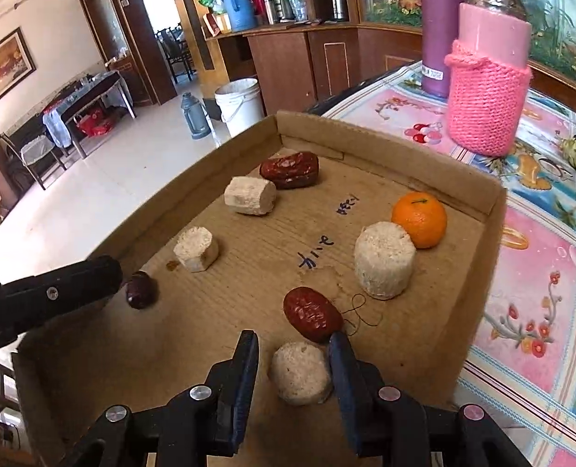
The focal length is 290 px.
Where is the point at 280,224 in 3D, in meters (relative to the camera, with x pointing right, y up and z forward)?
(-0.005, 0.006, 0.196)

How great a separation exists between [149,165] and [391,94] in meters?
2.056

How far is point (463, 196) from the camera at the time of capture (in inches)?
6.77

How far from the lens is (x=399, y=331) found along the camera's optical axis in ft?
0.439

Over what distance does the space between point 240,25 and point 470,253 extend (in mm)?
1746

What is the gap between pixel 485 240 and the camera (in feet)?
0.480

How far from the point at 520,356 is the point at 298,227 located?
16.4 centimetres

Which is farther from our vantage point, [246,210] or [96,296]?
[246,210]

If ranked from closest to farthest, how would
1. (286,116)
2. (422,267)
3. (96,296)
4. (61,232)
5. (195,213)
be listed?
(96,296)
(422,267)
(195,213)
(286,116)
(61,232)

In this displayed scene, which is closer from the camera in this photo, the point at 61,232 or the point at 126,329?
the point at 126,329

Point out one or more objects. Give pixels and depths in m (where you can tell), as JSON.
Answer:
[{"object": "patterned tablecloth", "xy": [565, 269]}, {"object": "pink knitted jar", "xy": [487, 84], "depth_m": 0.173}, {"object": "cardboard tray", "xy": [389, 140], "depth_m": 0.192}, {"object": "pale round cake", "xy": [301, 379], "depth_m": 0.107}, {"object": "dark date", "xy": [140, 290], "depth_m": 0.168}, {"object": "purple flask", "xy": [441, 19]}]

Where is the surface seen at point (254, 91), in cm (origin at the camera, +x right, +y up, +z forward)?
(-21.0, 90.6, 164.1)

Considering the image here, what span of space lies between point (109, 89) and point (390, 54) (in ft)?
10.519

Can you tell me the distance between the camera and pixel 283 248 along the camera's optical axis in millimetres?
182

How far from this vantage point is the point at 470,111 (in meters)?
0.205

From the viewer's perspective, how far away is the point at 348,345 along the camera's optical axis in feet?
0.333

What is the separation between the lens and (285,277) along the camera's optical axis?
167 mm

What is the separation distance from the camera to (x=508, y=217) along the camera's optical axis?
173 millimetres
